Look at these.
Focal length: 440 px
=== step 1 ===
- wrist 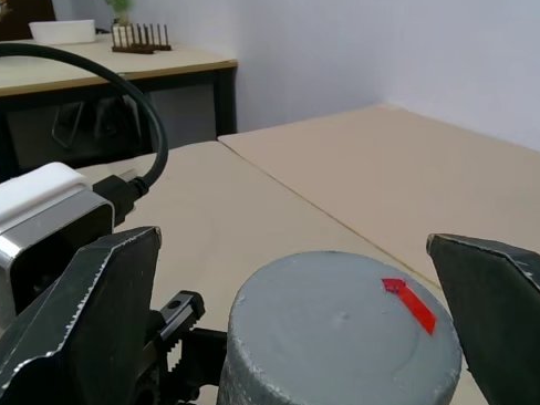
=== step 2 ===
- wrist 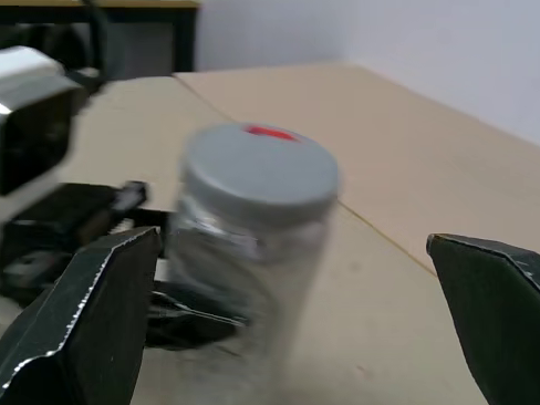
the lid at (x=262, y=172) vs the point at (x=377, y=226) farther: The point at (x=377, y=226).
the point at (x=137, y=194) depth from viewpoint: 214 mm.
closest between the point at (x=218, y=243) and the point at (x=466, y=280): The point at (x=466, y=280).
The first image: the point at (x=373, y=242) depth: 430 mm.
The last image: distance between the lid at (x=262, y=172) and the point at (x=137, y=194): 102 mm.
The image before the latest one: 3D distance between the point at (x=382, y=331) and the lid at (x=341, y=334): 9 mm.
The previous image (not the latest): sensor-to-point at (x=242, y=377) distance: 82 mm.
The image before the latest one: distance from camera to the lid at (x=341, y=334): 88 mm.
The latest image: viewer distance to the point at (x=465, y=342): 89 mm.
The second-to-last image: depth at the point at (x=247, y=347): 81 mm.
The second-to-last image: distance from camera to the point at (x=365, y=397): 78 mm.
